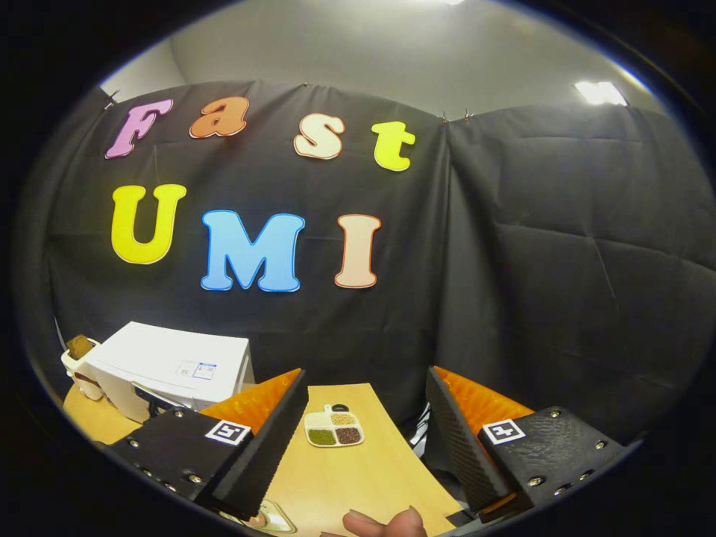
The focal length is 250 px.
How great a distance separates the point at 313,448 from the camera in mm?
418

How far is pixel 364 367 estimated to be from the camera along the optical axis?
0.818m

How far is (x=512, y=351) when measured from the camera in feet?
2.080

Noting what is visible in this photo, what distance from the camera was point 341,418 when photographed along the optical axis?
0.537 meters

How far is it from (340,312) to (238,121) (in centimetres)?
84.2

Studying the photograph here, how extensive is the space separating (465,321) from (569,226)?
1.684 ft

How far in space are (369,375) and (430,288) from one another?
1.482 ft

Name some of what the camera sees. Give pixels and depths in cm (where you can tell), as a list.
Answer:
- oven [168,369]
- divided dish [334,428]: 49.4 cm

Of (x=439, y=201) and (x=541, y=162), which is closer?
(x=541, y=162)

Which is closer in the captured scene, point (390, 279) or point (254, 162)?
point (254, 162)

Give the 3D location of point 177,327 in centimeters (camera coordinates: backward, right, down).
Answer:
(-57.1, -57.0, 20.3)

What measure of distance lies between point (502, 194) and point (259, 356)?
1037mm

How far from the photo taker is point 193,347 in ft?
1.407

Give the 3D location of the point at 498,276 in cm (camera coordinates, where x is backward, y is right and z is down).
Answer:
(-71.0, 47.6, 2.8)

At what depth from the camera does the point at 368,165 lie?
79.1cm

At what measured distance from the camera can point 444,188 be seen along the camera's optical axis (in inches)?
35.45

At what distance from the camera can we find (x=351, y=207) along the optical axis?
77.3cm
